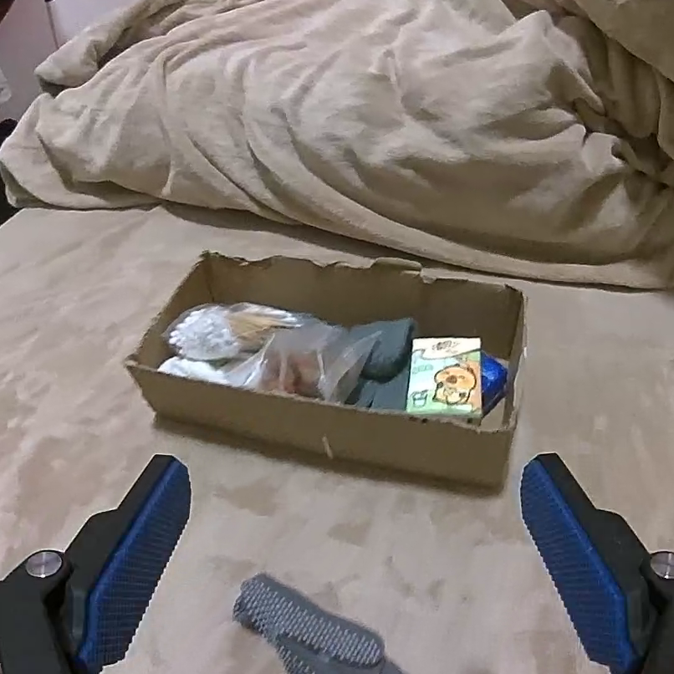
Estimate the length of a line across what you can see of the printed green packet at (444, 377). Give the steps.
True span ≈ 4.4 cm
Opposite edges: (409, 377), (480, 377)
Apparent span = 480 - 409 = 71 px
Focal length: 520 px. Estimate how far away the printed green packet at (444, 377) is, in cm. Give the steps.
Depth = focal length * true span / apparent span = 520 * 4.4 / 71 = 32.2 cm
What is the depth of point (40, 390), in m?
0.39
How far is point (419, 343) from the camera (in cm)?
33.9
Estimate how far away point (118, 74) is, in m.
0.58
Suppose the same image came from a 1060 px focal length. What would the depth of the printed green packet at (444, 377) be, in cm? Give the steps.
Depth = focal length * true span / apparent span = 1060 * 4.4 / 71 = 65.7 cm
